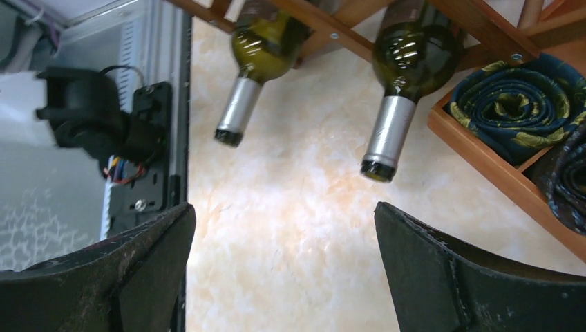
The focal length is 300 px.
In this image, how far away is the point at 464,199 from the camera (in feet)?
0.960

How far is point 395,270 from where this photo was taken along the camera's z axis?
0.120 meters

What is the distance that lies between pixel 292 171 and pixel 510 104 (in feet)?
0.741

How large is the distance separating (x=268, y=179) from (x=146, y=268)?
275 mm

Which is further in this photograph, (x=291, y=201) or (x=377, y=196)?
(x=291, y=201)

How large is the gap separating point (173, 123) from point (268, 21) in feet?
0.765

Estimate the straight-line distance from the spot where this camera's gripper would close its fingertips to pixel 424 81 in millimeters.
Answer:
174

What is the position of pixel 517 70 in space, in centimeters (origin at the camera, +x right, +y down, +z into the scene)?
(19.4, -8.4, 25.5)

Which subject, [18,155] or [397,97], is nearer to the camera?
[397,97]

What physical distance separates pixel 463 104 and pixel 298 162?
7.19 inches

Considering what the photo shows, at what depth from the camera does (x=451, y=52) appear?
0.240 m

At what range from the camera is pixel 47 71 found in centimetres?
30.9

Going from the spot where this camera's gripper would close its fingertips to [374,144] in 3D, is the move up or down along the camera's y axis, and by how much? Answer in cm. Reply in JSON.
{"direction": "up", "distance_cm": 4.0}

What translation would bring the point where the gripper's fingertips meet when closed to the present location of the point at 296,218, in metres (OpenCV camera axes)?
(0.007, 0.038, 0.198)

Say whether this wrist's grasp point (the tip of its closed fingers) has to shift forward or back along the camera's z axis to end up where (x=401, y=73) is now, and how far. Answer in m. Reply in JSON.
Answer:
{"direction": "forward", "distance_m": 0.095}

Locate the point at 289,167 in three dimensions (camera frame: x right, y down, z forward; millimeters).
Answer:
(-4, 0, 364)

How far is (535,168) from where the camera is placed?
23.7cm

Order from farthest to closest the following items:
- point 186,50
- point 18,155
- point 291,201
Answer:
point 18,155 → point 186,50 → point 291,201

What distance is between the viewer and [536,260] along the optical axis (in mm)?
262

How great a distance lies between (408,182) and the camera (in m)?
0.314

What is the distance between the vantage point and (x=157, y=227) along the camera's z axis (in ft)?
0.349

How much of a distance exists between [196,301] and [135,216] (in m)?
0.151

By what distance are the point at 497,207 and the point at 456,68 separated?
136 millimetres

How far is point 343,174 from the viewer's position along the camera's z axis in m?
0.340

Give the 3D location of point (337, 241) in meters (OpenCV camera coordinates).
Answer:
(0.048, 0.079, 0.325)

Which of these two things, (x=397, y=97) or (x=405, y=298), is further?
(x=397, y=97)

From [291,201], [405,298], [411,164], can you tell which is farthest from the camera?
[291,201]
